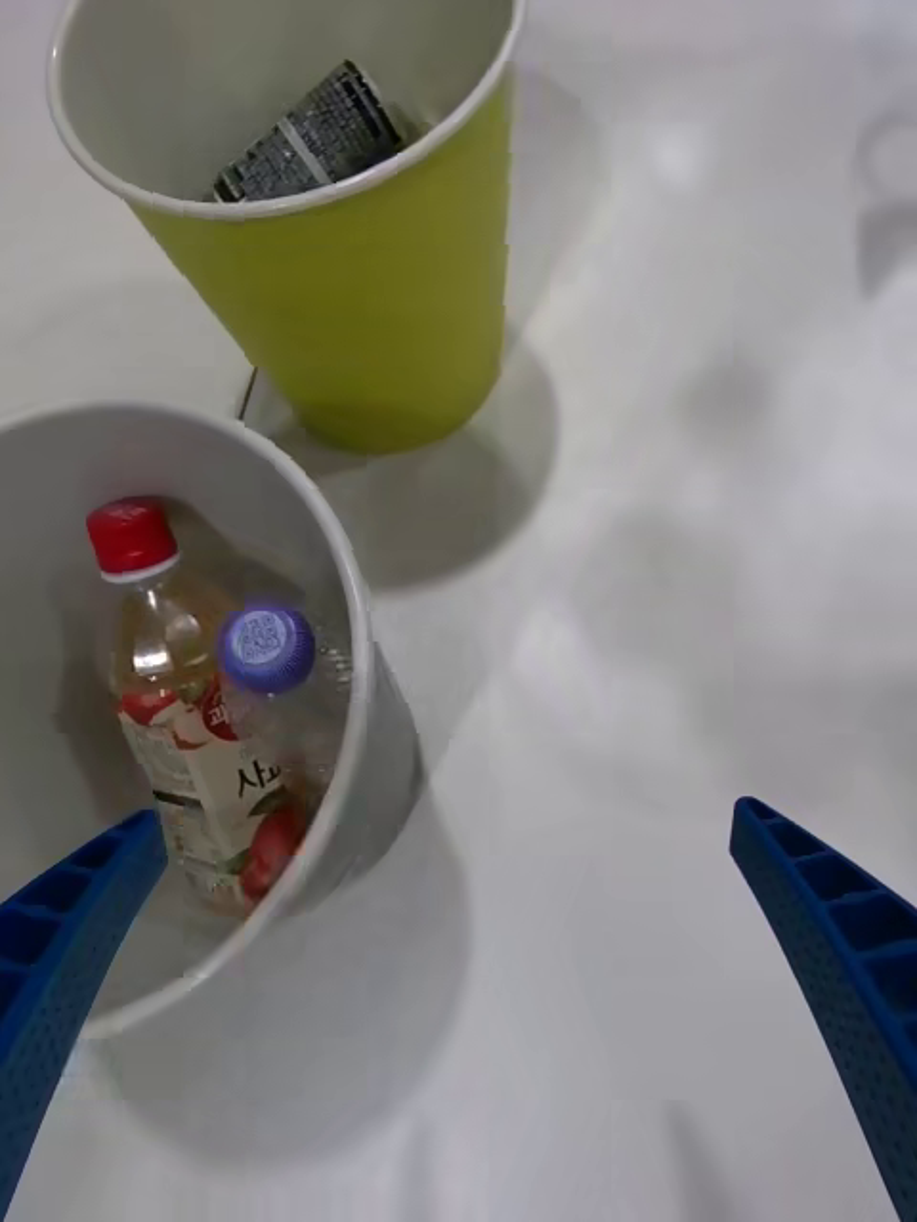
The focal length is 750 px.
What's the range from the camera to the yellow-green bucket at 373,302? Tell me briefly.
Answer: Around 34.8 centimeters.
